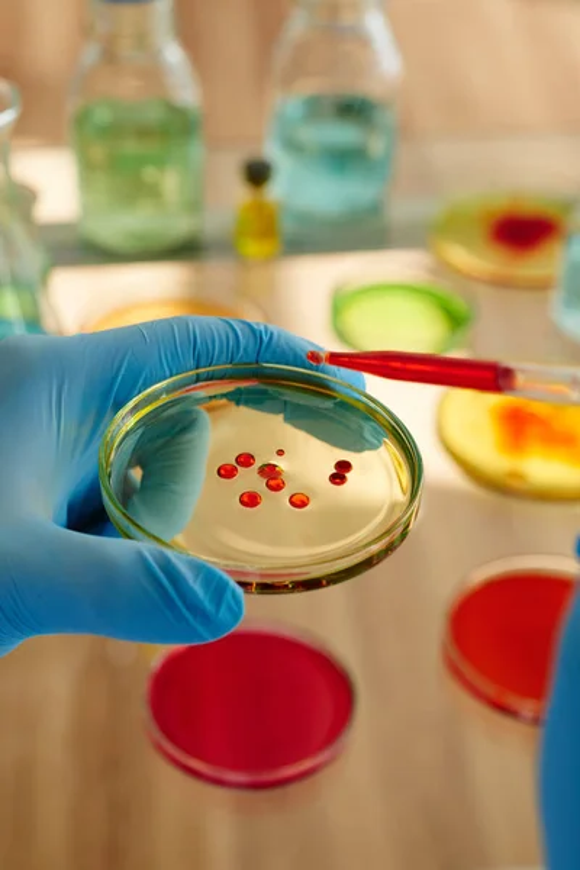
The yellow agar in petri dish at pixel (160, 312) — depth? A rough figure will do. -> Estimated at 0.97 m.
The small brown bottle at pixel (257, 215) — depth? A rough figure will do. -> Estimated at 1.01 m.
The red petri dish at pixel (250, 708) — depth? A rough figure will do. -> Estimated at 0.78 m.
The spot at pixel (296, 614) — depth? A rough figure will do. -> Estimated at 0.83 m.
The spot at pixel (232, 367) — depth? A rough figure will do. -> Estimated at 0.72 m.
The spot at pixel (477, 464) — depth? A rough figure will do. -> Estimated at 0.89 m.
